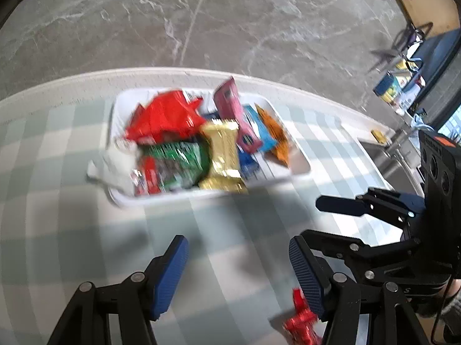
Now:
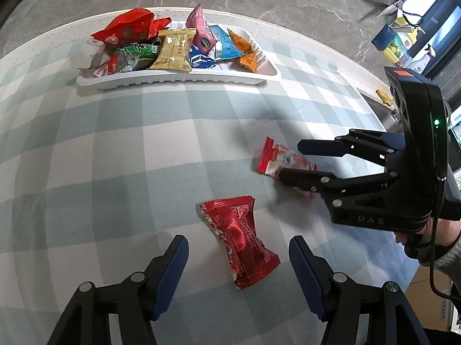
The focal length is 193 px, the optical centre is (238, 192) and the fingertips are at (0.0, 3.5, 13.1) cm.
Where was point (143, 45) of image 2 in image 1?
[184, 147]
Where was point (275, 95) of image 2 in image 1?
[306, 188]
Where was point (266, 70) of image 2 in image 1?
[299, 161]
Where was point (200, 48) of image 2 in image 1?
[243, 147]
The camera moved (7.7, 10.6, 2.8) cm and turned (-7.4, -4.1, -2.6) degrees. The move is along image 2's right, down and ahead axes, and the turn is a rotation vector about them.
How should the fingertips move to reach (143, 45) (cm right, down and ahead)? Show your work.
Match in image 1: (184, 147)
Lens distortion: too large to triangulate
Depth by eye ≈ 16.4 cm
Right of the camera ≈ -11.7 cm
Down from the camera ≈ -18.0 cm
Offset = (right, down, depth) - fingertips = (-11.7, -18.0, 16.4) - (0.0, 3.5, 13.1) = (-11.7, -21.5, 3.3) cm
Between the fingers? no
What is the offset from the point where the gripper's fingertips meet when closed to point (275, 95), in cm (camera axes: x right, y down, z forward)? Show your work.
Match in image 1: (306, 188)
Lens distortion: too large to triangulate
Depth by eye ≈ 26.3 cm
Right of the camera ≈ 5.7 cm
Down from the camera ≈ -14.7 cm
Offset = (right, down, depth) - fingertips = (5.7, -14.7, 26.3) - (0.0, 3.5, 13.1) = (5.7, -18.2, 13.2) cm
Between the fingers? no
